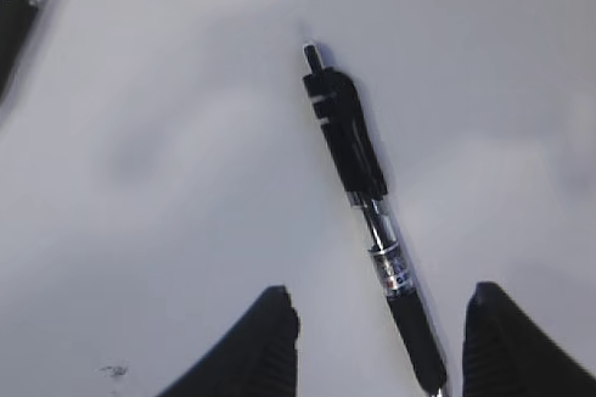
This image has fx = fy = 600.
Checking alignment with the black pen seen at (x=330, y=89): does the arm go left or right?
Left
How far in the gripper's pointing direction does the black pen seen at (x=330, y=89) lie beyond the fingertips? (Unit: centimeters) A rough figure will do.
10 cm
